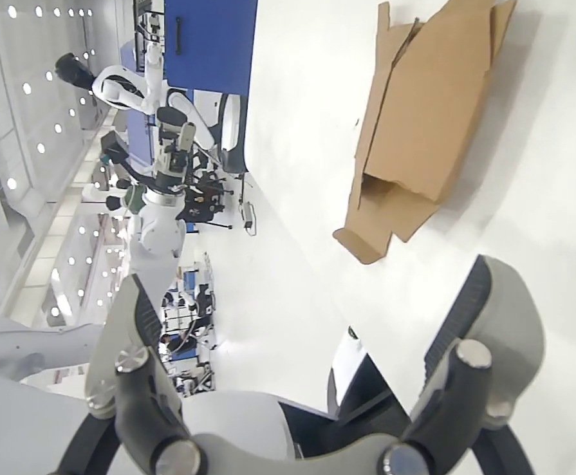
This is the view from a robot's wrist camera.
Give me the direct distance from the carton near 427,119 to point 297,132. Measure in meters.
Estimated: 0.292 meters.
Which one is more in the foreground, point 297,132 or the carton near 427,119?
It looks like the carton near 427,119 is nearer.
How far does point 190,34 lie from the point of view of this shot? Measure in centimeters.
About 131.7 centimeters.
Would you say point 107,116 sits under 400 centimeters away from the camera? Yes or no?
No.
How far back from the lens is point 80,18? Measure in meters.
Close to 6.354 meters.
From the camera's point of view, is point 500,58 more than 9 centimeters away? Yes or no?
Yes.
